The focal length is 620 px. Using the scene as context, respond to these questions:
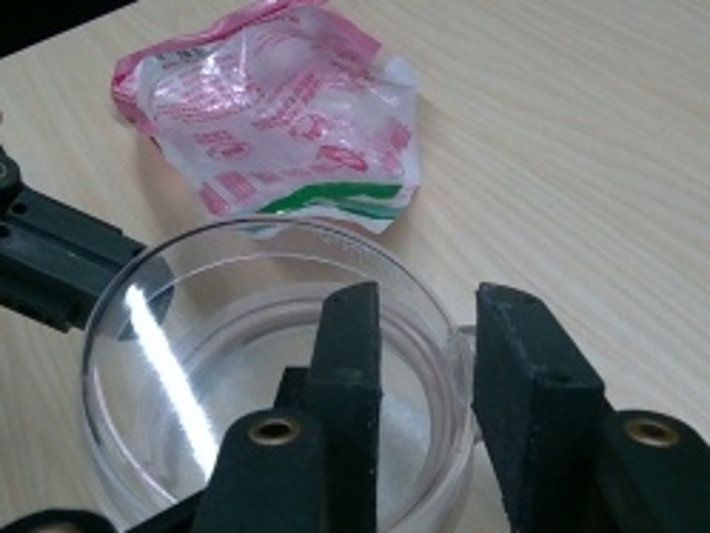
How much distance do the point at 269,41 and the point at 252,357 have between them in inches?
8.91

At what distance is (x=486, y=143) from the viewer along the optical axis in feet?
1.070

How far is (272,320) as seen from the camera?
0.511 ft

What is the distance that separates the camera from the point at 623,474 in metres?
0.061

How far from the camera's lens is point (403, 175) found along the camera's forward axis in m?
0.292

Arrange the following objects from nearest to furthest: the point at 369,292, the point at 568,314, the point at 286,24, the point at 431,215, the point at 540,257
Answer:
1. the point at 369,292
2. the point at 568,314
3. the point at 540,257
4. the point at 431,215
5. the point at 286,24

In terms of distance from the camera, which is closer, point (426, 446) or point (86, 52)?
point (426, 446)

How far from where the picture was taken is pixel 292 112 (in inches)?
12.38

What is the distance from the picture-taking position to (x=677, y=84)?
0.338 m

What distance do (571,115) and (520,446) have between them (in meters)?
0.292

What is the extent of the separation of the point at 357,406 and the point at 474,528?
0.516ft

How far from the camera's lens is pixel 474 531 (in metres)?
0.205

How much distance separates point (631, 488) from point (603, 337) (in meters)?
0.201

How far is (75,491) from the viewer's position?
23.3 cm

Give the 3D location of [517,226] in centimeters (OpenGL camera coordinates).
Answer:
(7.6, 1.8, -28.8)

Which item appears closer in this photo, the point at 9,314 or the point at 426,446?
the point at 426,446

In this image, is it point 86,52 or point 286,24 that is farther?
point 86,52

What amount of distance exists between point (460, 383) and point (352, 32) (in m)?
0.281

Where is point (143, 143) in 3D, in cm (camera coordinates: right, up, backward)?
(-12.0, 7.0, -36.1)

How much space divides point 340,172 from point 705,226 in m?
0.166

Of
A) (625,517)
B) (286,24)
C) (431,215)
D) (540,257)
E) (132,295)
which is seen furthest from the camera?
(286,24)

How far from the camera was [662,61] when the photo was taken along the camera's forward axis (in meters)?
0.351

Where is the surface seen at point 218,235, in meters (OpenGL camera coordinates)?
(-0.032, 0.007, -0.146)
